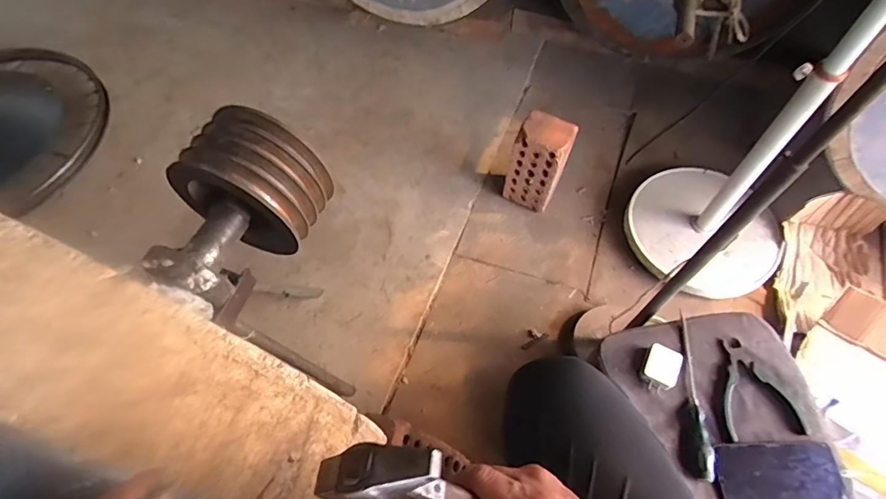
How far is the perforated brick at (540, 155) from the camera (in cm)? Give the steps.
Edges: (555, 116), (519, 205)
True span parallel to the image plane ≈ 20.7 cm
Span in the image = √((555 − 519)² + (205 − 116)²) = 96 px
Focal length ≈ 480 px
Distance from the camera = focal length × true span ÷ span in the image = 480 × 20.7 ÷ 96 = 103.5 cm
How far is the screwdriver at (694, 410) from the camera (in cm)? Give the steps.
Edges: (681, 317), (704, 481)
True span parallel to the image plane ≈ 23.8 cm
Span in the image = √((704 − 681)² + (481 − 317)²) = 166 px
Distance from the camera = focal length × true span ÷ span in the image = 480 × 23.8 ÷ 166 = 68.8 cm
